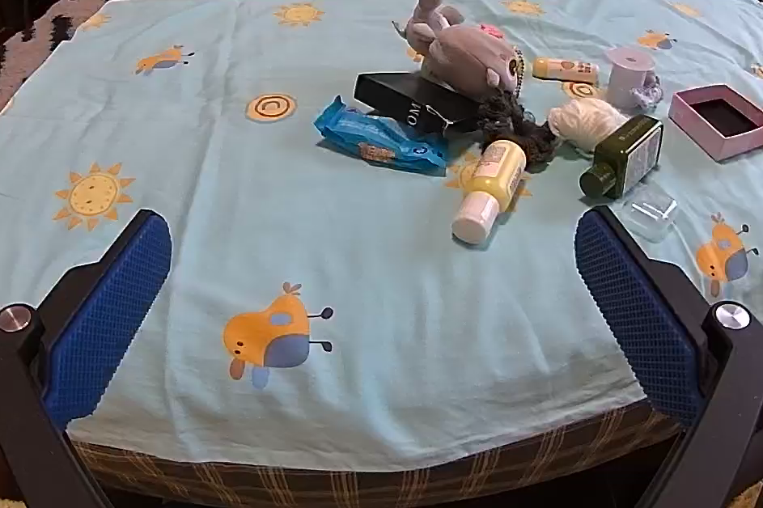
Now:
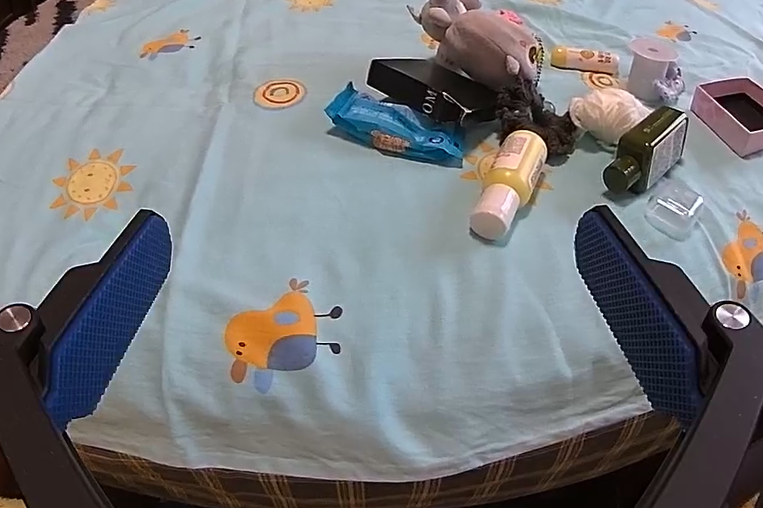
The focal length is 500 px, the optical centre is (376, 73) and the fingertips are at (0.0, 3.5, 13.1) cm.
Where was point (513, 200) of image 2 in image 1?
[493, 206]
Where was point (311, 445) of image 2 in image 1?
[306, 437]
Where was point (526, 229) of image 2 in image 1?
[506, 233]
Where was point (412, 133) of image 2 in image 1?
[397, 144]
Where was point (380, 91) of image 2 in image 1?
[367, 105]
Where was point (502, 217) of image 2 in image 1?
[482, 222]
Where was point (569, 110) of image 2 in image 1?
[548, 120]
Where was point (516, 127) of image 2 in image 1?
[497, 137]
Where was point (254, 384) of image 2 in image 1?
[251, 381]
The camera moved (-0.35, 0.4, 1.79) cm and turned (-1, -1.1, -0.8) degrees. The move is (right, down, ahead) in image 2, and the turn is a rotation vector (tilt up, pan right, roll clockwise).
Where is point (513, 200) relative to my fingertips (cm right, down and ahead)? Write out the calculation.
In image 1: (493, 206)
Lens distortion: too large to triangulate
Depth ≈ 27.3 cm
Right of the camera ≈ 7.9 cm
Down from the camera ≈ 7.3 cm
Offset = (right, down, depth) − fingertips = (7.9, 7.3, 27.3) − (0.0, 3.5, 13.1) = (7.9, 3.8, 14.2) cm
If I closed now, would that point be between the fingertips? no
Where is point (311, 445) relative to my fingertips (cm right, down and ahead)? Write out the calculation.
In image 1: (306, 437)
Lens distortion: noticeable, but triangulation still works here
Corrected for the turn = (306, 437) rotated by (1, 1.1, 0.8) degrees = (312, 422)
Parallax in y = 422 − 445 = -23 px
Pixels from centre = 422 − 73 = 349 px
Depth = (focal length × move down − pixels from centre × move ahead) ÷ parallax = (500 × 0.4 − 349 × 1.79) ÷ (-23) = (200 − 624.71) ÷ (-23) = -424.71 ÷ (-23) = 18.5 cm
Right of the camera ≈ -3.0 cm
Down from the camera ≈ 17.4 cm
Offset = (right, down, depth) − fingertips = (-3.0, 17.4, 18.5) − (0.0, 3.5, 13.1) = (-3.0, 13.9, 5.4) cm
If I closed now, would that point be between the fingertips? no
